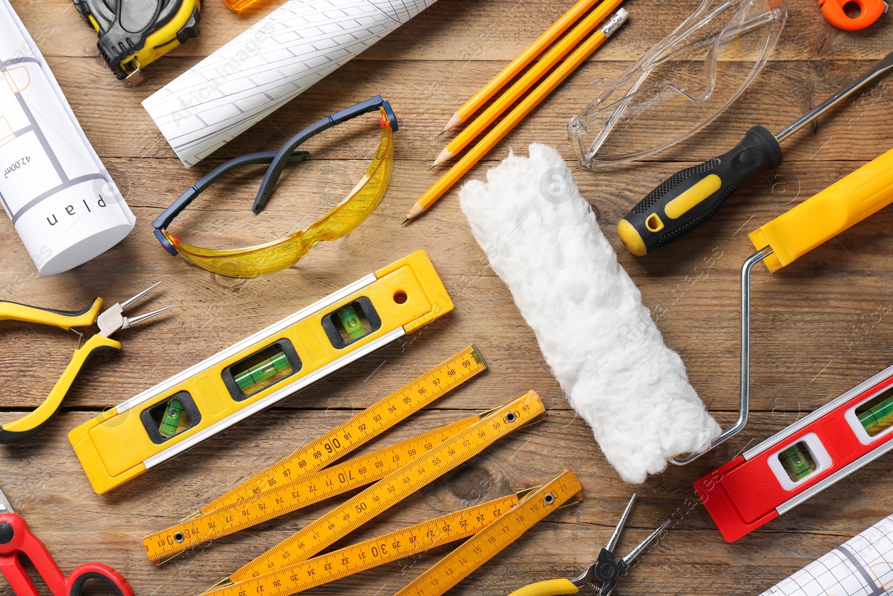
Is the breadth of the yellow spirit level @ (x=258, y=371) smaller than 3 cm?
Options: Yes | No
No
